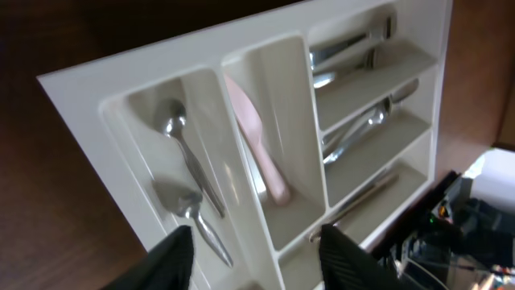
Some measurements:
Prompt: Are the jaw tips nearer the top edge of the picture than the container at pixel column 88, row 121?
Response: No.

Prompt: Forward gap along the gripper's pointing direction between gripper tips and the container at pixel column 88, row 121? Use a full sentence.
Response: In the pointing direction, the distance still to close between the jaws and the container at pixel column 88, row 121 is 63 mm.

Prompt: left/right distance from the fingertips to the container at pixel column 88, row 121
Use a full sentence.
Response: The sideways correction needed to align the end effector with the container at pixel column 88, row 121 is 92 mm to the left.

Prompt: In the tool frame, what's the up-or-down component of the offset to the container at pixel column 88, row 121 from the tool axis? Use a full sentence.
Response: Relative to where the jaws point in the wrist view, the container at pixel column 88, row 121 is 22 mm up.

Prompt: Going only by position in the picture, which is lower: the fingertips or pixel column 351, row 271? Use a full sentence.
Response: Pixel column 351, row 271 is lower in the picture.

